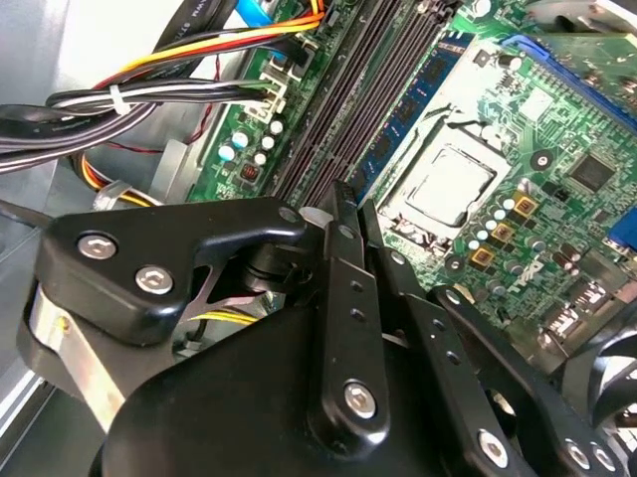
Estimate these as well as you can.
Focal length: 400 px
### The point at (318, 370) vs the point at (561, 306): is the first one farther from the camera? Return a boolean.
false

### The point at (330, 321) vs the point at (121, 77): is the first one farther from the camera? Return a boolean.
false

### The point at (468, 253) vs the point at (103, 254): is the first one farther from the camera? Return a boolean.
true

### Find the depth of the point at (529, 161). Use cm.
20.8 centimetres

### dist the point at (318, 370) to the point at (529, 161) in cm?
18.9 centimetres

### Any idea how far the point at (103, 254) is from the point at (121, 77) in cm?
8.8 centimetres

